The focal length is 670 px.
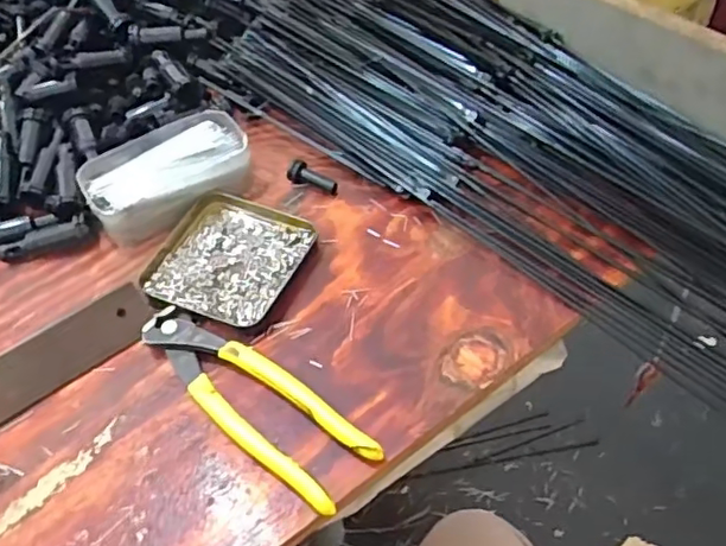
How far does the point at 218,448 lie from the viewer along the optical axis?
379 mm

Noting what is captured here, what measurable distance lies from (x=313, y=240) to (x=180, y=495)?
0.605ft

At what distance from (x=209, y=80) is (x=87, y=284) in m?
0.211

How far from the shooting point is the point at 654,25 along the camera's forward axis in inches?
18.56

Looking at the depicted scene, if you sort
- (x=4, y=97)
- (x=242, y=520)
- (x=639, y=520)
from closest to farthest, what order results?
(x=242, y=520) → (x=4, y=97) → (x=639, y=520)

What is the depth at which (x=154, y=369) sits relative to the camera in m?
0.414

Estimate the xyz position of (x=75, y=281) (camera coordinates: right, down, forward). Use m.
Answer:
(-0.200, 0.006, 0.466)

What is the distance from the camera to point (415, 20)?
1.848ft

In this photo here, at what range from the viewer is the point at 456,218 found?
1.538ft

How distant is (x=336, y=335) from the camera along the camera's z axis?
16.62 inches

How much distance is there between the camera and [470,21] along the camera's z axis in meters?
0.541

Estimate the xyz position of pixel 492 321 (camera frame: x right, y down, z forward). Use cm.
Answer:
(8.1, 3.0, 42.1)

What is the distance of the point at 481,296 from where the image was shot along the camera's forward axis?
1.419ft

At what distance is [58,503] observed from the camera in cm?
36.5

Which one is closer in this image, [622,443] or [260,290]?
[260,290]

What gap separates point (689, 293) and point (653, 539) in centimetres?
72.3

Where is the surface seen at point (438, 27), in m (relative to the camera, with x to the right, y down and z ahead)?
(0.062, -0.201, 0.552)

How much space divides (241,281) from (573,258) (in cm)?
22.0

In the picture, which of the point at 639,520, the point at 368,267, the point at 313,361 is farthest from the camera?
the point at 639,520

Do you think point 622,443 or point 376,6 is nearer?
point 376,6

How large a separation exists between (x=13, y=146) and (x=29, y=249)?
3.86 inches

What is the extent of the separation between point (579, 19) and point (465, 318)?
0.871ft

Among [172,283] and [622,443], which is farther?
[622,443]
